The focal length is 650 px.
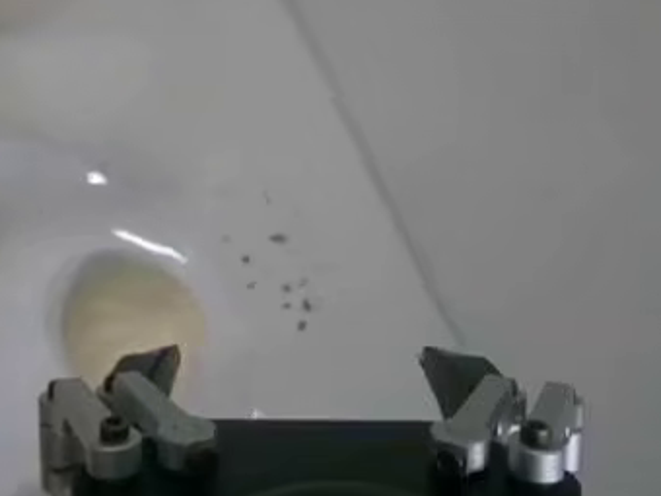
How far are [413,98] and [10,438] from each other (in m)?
0.42

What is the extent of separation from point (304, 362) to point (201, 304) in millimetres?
95

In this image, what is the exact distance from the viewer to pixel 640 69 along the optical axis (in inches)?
18.27

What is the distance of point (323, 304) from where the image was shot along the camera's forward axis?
49.9 cm

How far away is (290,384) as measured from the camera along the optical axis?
44.7 cm

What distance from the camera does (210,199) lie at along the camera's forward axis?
470mm

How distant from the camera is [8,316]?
1.093 ft

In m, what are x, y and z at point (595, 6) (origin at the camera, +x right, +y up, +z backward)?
(0.191, 0.175, -0.474)

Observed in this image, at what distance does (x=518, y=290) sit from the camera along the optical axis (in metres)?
0.55

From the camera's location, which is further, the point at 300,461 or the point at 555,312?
the point at 555,312

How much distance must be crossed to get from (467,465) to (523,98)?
0.42 meters

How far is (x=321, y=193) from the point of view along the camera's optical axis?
55.1cm

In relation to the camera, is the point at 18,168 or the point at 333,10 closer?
the point at 18,168

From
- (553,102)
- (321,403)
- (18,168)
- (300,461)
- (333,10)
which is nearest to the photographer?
(300,461)

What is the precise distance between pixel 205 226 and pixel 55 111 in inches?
5.05

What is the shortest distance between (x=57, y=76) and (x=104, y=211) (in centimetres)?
11.6

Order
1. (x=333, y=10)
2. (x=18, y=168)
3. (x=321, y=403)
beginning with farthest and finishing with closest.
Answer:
(x=333, y=10) → (x=321, y=403) → (x=18, y=168)

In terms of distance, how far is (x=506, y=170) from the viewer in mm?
538

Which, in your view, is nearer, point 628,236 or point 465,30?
point 628,236

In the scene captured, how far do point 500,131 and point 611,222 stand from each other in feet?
0.36

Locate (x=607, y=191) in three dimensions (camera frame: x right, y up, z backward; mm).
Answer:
(203, 42, -493)

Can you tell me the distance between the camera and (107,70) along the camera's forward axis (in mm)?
457

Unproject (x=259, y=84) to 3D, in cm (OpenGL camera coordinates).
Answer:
(-6.3, 14.4, -55.8)
